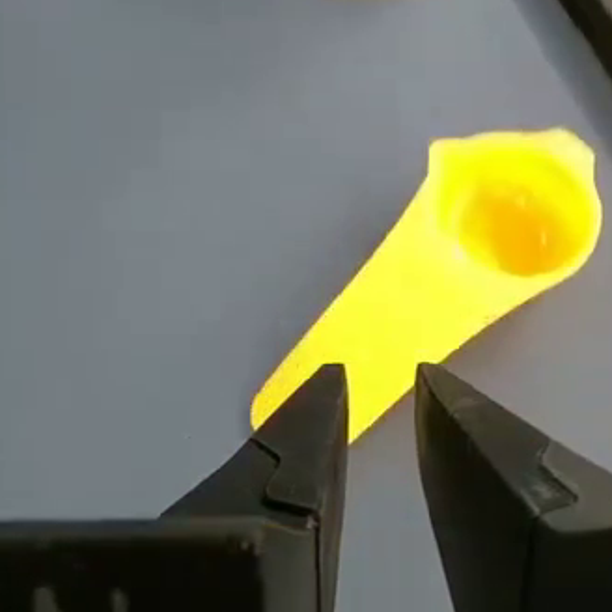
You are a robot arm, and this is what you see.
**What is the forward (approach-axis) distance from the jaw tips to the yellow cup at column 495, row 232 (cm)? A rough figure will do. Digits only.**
8

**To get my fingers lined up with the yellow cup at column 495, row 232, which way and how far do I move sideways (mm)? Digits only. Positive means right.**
+38

